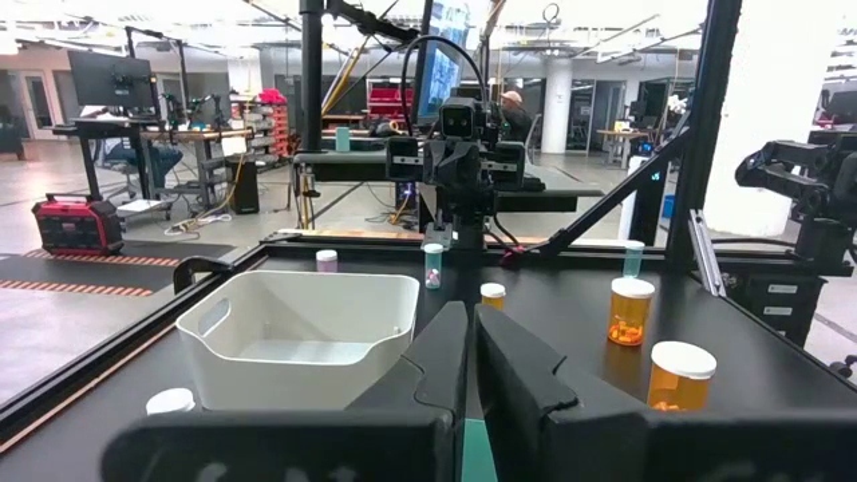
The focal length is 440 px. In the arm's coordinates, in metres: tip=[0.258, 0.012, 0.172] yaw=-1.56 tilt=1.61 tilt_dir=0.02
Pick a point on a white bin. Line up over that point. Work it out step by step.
White bin: at (296, 336)
Going straight down, the gripper lands: below the image
Gap right in the image ≈ -0.154 m
Gap up in the image ≈ 0.309 m
Image right, in the arm's axes = (cos(yaw), sin(yaw)) = (cos(-1.56), sin(-1.56)) = (0.011, -1.000)
Image up, in the arm's axes = (-sin(yaw), cos(yaw)) = (1.000, 0.011)
Move = gap right × image right + gap up × image up = -0.154 × (0.011, -1.000) + 0.309 × (1.000, 0.011) = (0.307, 0.157) m
Target = tip + move = (0.258, 0.012) + (0.307, 0.157) = (0.565, 0.169) m
Distance to move = √(0.307² + 0.157²) = 0.345 m
Lined up before the move (within 0.02 m)? 0.345 ≥ 0.02, so no
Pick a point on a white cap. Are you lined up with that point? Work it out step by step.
White cap: at (679, 356)
Going straight down, the gripper lands: below the image
Gap right in the image ≈ 0.193 m
Gap up in the image ≈ 0.210 m
Image right, in the arm's axes = (cos(yaw), sin(yaw)) = (cos(-1.56), sin(-1.56)) = (0.011, -1.000)
Image up, in the arm's axes = (-sin(yaw), cos(yaw)) = (1.000, 0.011)
Move = gap right × image right + gap up × image up = 0.193 × (0.011, -1.000) + 0.210 × (1.000, 0.011) = (0.212, -0.191) m
Target = tip + move = (0.258, 0.012) + (0.212, -0.191) = (0.470, -0.179) m
Distance to move = √(0.212² + (-0.191)²) = 0.285 m
Lined up (within 0.02 m)? 0.285 ≥ 0.02, so no
